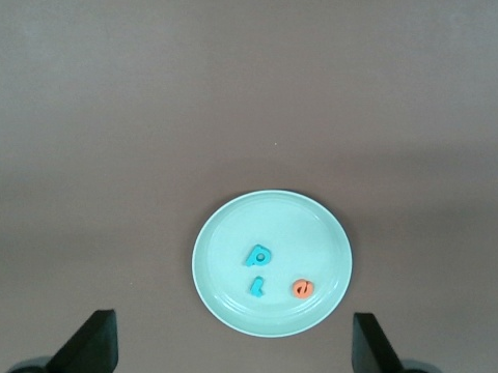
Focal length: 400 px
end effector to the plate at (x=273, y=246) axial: 342mm
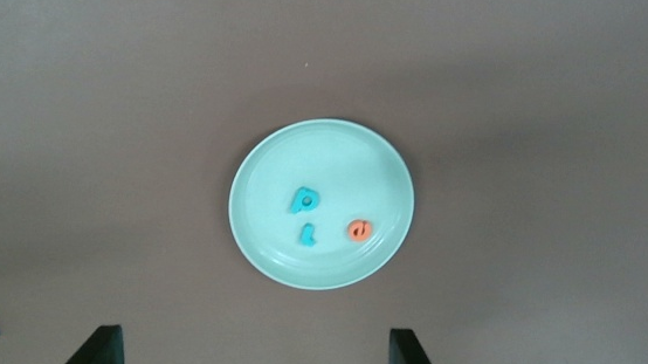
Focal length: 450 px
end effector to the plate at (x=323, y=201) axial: 341mm
